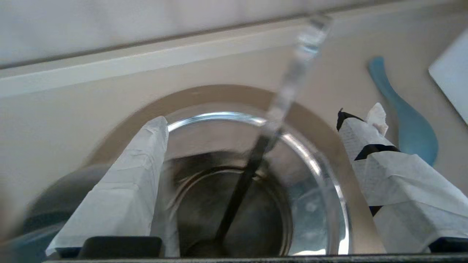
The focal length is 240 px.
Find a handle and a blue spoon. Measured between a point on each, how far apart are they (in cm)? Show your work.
Handle: at (289, 80), depth ≈ 28.8 cm
Blue spoon: at (406, 117), depth ≈ 27.1 cm
Difference in the image plane ≈ 14.0 cm
Depth difference = 28.8 - 27.1 = 1.7 cm
Distance = √(difference in the image plane² + depth difference²) = √(14.0² + 1.7²) = 14.1 cm
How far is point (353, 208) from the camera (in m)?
0.239
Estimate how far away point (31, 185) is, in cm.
24.3
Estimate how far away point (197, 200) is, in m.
0.243
